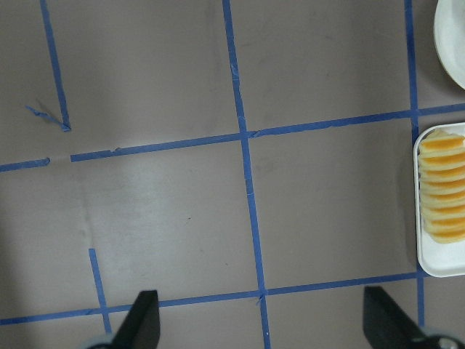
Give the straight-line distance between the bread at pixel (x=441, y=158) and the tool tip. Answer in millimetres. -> 383 mm
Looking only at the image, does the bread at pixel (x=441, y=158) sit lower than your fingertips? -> no
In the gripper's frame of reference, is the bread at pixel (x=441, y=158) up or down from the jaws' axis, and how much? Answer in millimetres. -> up 48 mm
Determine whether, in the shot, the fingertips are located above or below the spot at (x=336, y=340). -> above
